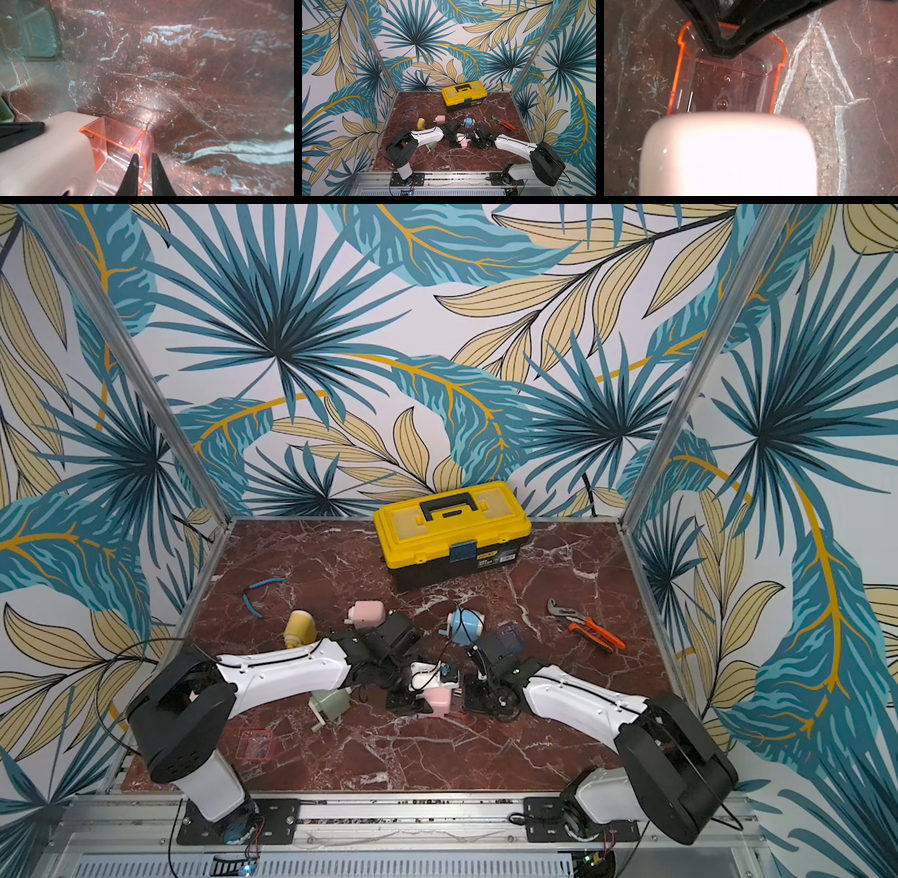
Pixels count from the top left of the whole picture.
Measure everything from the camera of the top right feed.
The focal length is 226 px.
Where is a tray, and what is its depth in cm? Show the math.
Pixel: (725, 82)
Edges: (676, 69), (779, 81)
Size in pixels = √((779 − 676)² + (81 − 69)²) = 104 px
Real size ≈ 6.7 cm
Distance = focal length × real size / size in pixels = 226 × 6.7 / 104 = 14.6 cm
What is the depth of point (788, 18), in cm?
9.0
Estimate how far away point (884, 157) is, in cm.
14.1
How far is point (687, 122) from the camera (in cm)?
6.8
